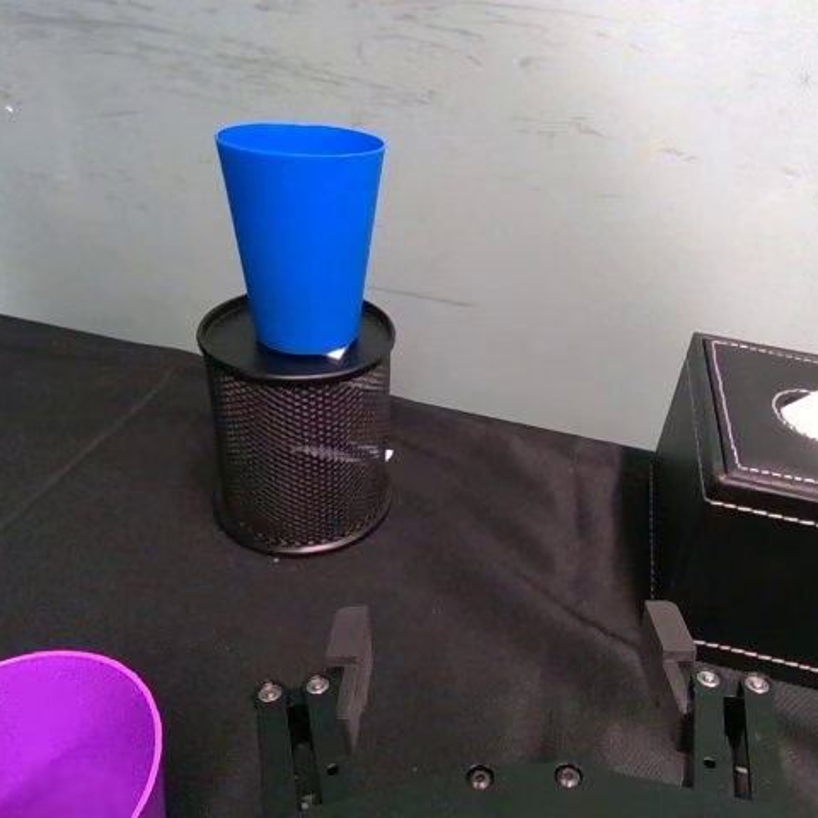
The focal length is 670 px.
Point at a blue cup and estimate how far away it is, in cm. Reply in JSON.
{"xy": [300, 183], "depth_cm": 22.7}
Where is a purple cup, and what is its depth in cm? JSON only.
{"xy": [51, 733], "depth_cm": 17.8}
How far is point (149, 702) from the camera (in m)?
0.153
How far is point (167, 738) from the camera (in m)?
0.234
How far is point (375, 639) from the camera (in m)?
0.277
